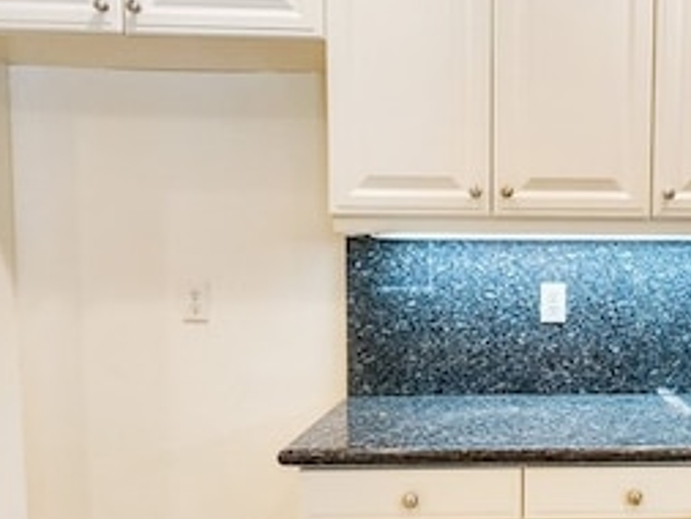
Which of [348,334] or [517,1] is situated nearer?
[517,1]

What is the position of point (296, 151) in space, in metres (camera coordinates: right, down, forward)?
(-0.11, -0.29, 2.35)

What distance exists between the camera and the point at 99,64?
238cm

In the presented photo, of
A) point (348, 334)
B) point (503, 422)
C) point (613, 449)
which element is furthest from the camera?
point (348, 334)

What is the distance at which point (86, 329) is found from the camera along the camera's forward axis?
2.46 meters

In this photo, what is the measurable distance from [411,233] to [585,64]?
1.88ft

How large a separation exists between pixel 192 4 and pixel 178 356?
37.2 inches

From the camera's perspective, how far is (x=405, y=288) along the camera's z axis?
2.23m

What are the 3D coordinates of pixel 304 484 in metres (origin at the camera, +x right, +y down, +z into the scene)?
(-0.07, 0.46, 1.69)

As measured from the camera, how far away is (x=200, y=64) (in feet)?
7.59

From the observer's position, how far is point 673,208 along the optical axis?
1817 mm

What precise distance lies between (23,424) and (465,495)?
4.56 ft

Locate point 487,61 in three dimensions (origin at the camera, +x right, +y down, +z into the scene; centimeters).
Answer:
(33, -45, 188)

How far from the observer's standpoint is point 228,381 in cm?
240

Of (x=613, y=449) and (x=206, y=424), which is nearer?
(x=613, y=449)

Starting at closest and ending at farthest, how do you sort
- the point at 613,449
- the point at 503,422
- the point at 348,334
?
1. the point at 613,449
2. the point at 503,422
3. the point at 348,334

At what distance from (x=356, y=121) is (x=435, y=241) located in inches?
17.2

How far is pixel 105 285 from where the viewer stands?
2.45 metres

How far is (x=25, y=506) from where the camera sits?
250cm

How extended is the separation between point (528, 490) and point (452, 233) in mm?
647

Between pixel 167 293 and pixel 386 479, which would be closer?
pixel 386 479

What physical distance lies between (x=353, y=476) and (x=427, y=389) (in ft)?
1.94

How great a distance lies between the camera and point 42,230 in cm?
247
